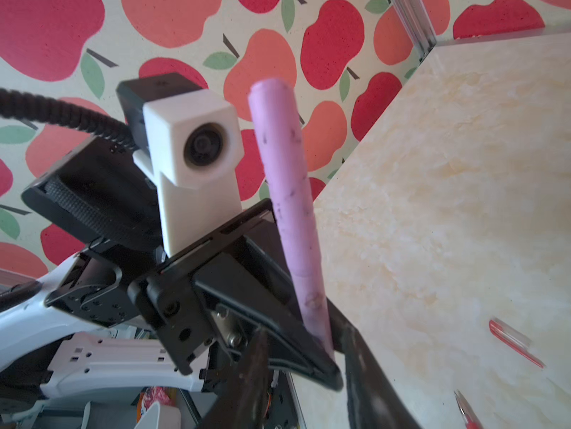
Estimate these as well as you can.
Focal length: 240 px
> How far back from the lens is the surface at (52, 395) (cm)?
33.0
> Of the surface at (267, 301) and the surface at (481, 240), which sits deeper in the scene?
surface at (481, 240)
> Work out how far the surface at (298, 139) is from the camera's viewpoint. (Unit: cm)
6.5
